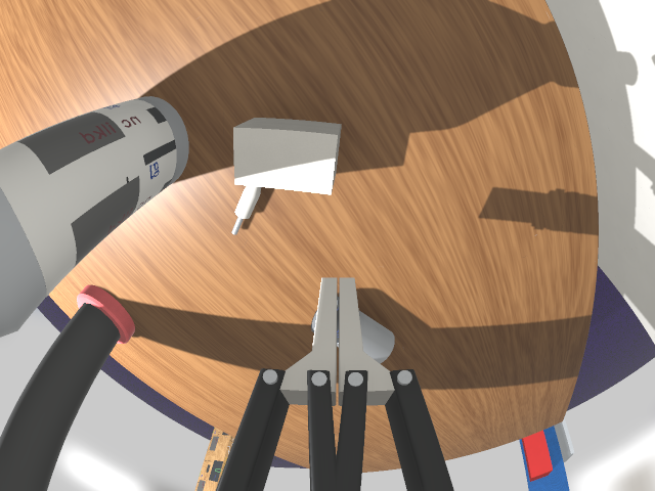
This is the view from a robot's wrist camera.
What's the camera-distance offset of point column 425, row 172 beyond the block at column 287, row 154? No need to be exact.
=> Approximately 1 in
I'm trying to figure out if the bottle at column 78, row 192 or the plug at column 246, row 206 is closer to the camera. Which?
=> The bottle
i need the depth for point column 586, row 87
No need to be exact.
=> Approximately 14 in
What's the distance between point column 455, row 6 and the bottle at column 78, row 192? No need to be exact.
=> Approximately 8 in
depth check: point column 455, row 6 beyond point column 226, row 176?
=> No
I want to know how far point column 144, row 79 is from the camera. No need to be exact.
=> Approximately 5 in
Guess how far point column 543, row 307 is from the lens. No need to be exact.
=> Approximately 8 in
